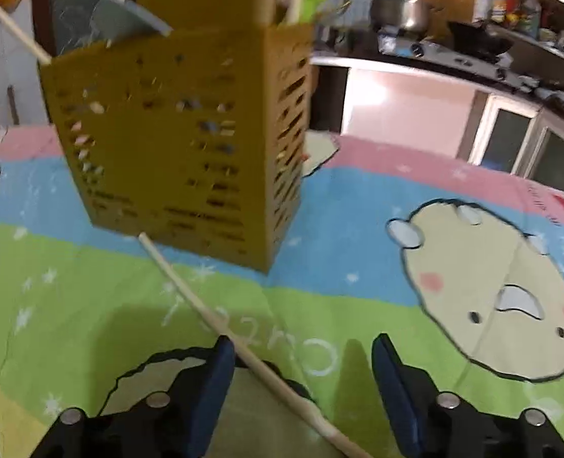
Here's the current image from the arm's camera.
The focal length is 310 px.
Query: Depth-wise, which is further back, the mustard-yellow utensil holder at (179, 148) or the spot at pixel (249, 287)? Use a full sentence.
Result: Looking at the mustard-yellow utensil holder at (179, 148) and the spot at pixel (249, 287), the one further back is the spot at pixel (249, 287).
Query: Estimate the camera's range to the cartoon-printed quilted cloth at (541, 386). Use a full sentence.
Result: The cartoon-printed quilted cloth at (541, 386) appears at a camera distance of 4.0 inches.
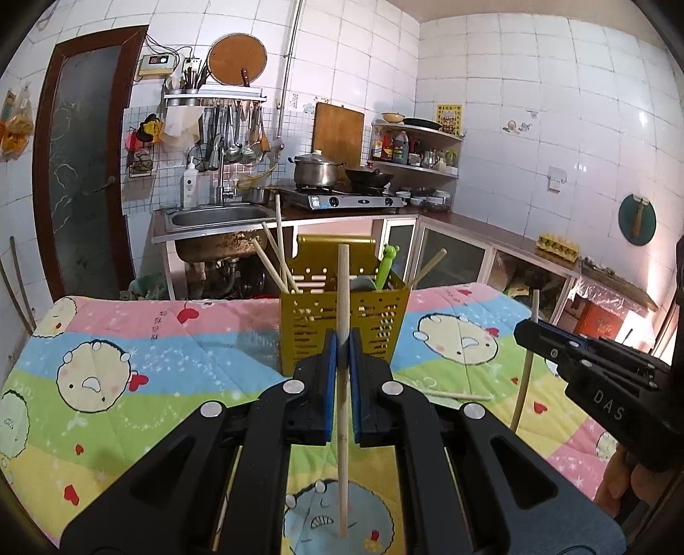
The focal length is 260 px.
Query: Depth-wise, which is further back, the yellow utensil holder at (366, 320) or the upright chopstick at (342, 295)? Use a full sentence.
Result: Looking at the yellow utensil holder at (366, 320) and the upright chopstick at (342, 295), the one further back is the yellow utensil holder.
Query: Estimate the camera's range to the cartoon blanket at (128, 372). Use a full sentence.
Result: The cartoon blanket at (128, 372) appears at a camera distance of 9.8 inches.
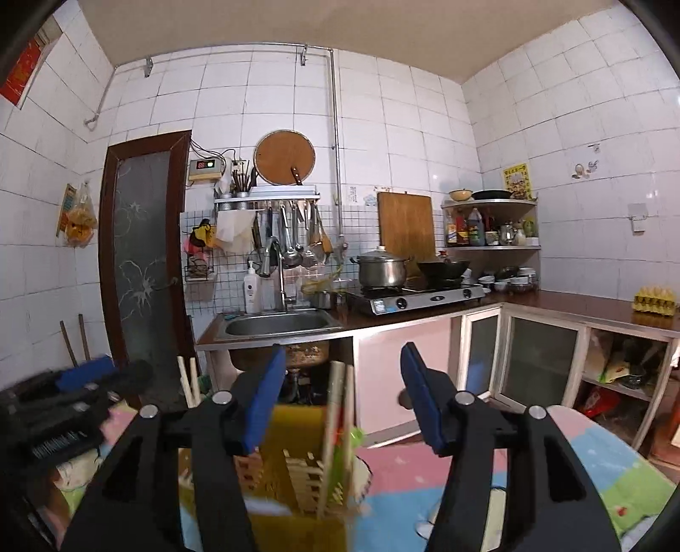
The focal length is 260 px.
Query: Depth-wise, which is further back, the spot at pixel (471, 268) or the spot at pixel (512, 288)? Use a full sentence.
Result: Looking at the spot at pixel (471, 268) and the spot at pixel (512, 288), the one further back is the spot at pixel (471, 268).
Query: Estimate the camera's range to the spot at pixel (208, 268). Use a full sentence.
Result: The spot at pixel (208, 268) appears at a camera distance of 49.1 inches.
